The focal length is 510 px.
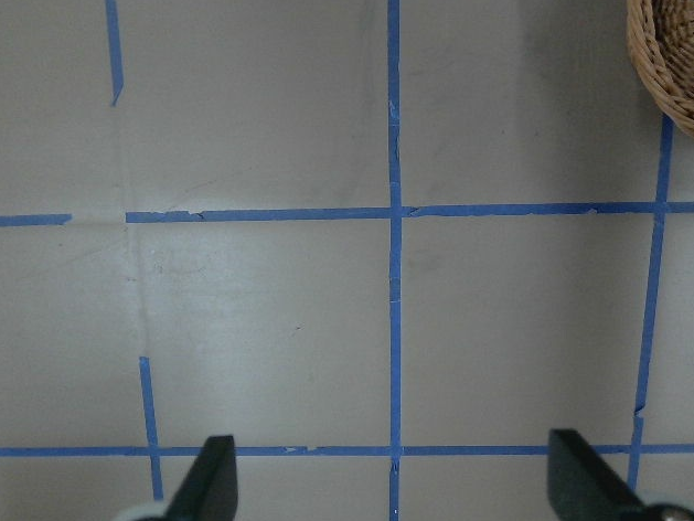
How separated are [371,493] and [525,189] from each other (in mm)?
335

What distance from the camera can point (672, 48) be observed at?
1.344ft

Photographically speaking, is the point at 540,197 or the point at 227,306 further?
the point at 227,306

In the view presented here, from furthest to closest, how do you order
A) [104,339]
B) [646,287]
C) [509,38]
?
[104,339] > [646,287] > [509,38]

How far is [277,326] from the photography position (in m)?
0.487

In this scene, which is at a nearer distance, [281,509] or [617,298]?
[617,298]

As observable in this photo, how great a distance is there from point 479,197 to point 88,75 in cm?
35.9

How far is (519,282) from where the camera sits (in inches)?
18.47

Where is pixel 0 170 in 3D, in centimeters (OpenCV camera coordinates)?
(-31.7, -8.2, 46.9)

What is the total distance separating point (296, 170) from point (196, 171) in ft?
0.293

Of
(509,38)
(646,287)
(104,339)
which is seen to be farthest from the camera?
(104,339)

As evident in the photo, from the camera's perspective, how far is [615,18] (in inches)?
16.55

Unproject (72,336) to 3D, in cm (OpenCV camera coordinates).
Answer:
(-26.6, 7.3, 49.9)

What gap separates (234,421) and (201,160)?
254mm

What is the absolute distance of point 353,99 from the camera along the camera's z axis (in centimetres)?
44.2

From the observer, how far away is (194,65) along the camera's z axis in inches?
17.42

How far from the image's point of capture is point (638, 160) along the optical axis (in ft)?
1.454

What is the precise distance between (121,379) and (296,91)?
323 mm

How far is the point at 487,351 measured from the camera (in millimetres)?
484

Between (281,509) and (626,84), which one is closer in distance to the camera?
(626,84)

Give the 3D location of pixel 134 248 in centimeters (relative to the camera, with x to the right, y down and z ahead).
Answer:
(-19.8, -1.1, 47.8)

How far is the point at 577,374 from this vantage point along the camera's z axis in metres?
0.486

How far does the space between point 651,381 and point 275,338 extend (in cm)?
36.0
